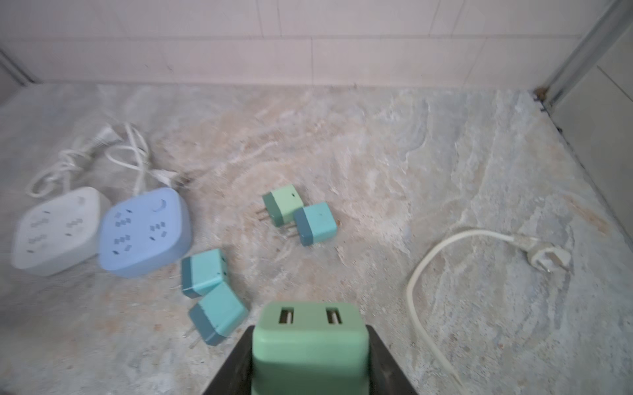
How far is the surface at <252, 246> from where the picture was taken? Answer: 0.289 metres
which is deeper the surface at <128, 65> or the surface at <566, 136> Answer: the surface at <128, 65>
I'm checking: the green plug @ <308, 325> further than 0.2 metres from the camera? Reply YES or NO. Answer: NO
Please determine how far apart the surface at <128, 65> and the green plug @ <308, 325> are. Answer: 0.706 metres
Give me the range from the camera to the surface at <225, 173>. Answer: 0.356 metres
